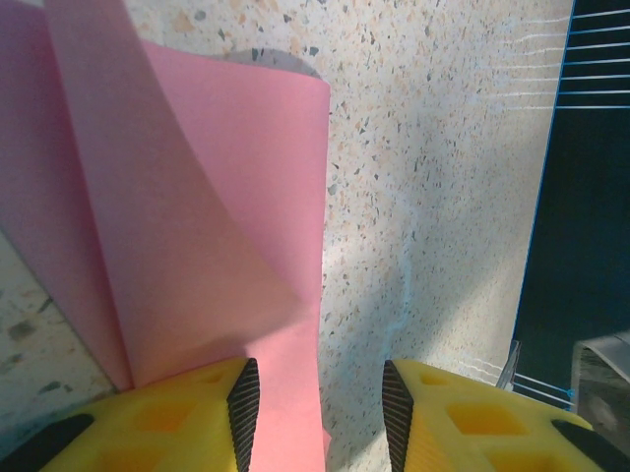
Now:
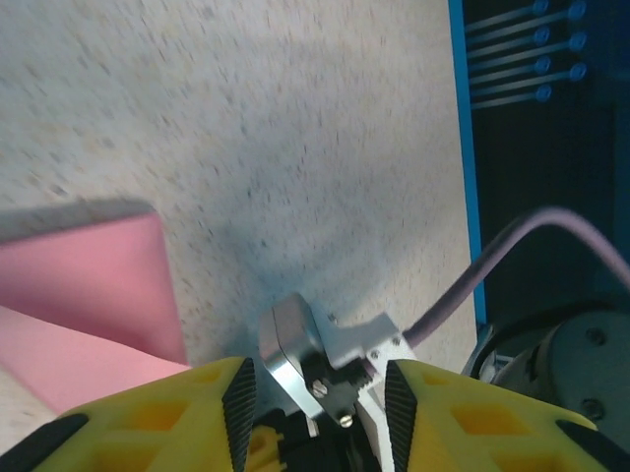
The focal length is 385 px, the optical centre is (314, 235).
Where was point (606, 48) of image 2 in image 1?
out of view
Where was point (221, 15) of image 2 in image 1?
out of view
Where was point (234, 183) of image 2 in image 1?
[408, 150]
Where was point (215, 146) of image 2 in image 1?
[403, 93]
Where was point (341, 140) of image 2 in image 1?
[487, 118]
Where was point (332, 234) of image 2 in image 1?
[458, 231]
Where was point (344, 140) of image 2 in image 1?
[488, 118]
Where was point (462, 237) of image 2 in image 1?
[525, 248]
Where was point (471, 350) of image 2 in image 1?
[503, 366]
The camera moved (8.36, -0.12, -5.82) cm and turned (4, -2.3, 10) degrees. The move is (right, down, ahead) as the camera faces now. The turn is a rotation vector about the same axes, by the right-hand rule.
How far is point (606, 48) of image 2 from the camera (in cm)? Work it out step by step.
Same point in image 1: out of view, so can't triangulate
Depth by eye: about 47.2 cm
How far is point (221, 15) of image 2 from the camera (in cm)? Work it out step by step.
Same point in image 1: out of view, so can't triangulate
Depth by eye: about 20.7 cm
